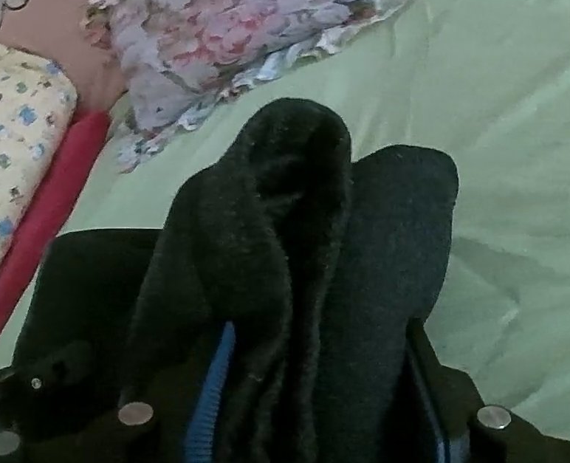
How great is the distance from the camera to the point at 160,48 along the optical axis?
0.52 m

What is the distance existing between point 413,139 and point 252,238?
18.2 centimetres

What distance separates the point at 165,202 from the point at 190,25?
208 millimetres

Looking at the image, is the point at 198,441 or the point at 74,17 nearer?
the point at 198,441

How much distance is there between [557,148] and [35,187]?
756 millimetres

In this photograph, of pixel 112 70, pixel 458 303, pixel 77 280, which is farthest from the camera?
pixel 112 70

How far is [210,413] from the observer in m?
0.09

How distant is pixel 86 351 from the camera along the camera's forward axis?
0.19 m

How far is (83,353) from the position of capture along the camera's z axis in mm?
189

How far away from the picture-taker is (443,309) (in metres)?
0.17

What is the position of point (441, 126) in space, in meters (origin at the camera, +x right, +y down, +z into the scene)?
(0.090, -0.061, 0.248)

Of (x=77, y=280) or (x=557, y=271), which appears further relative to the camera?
(x=77, y=280)

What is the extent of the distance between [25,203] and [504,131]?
28.30 inches

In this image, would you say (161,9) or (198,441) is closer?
(198,441)

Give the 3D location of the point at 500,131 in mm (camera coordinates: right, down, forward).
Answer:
(109, -50, 208)

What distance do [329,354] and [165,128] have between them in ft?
1.74

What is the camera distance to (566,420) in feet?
0.36

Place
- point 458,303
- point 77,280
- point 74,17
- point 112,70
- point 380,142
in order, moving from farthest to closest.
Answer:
1. point 112,70
2. point 74,17
3. point 380,142
4. point 77,280
5. point 458,303

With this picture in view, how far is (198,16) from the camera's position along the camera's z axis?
46.6cm

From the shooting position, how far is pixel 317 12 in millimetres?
417

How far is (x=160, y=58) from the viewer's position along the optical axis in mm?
519

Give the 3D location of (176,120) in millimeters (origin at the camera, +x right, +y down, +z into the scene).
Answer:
(-143, -143, 570)

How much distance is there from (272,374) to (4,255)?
0.70 metres
